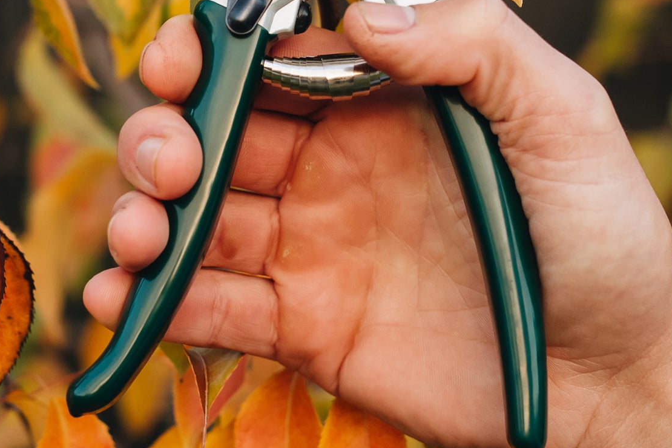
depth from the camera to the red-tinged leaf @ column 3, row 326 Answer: 36.6 cm
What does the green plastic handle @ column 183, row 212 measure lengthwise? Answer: 10.8 cm
